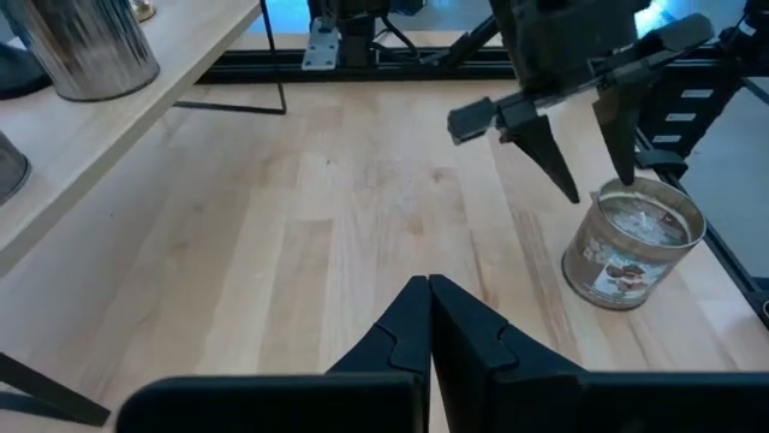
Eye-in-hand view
The longest measurement of the cup at 644,226 is around 4.5 inches.
